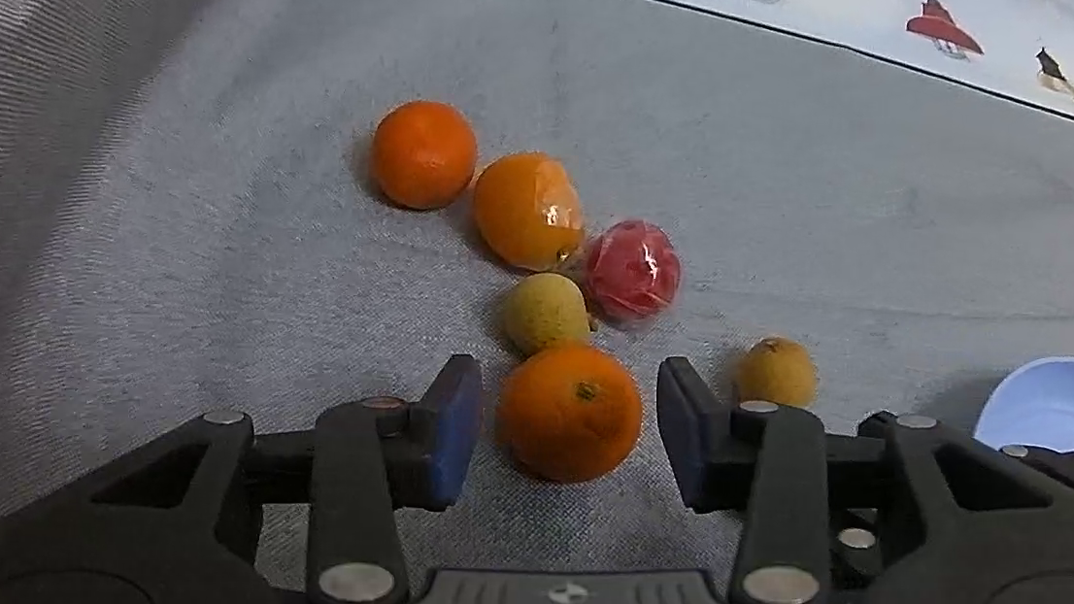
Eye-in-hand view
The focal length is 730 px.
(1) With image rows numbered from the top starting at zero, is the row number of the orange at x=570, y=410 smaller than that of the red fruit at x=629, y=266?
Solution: no
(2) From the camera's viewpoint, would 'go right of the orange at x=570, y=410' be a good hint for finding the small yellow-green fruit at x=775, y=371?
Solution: yes
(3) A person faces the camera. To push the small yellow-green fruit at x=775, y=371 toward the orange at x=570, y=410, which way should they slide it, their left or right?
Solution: right
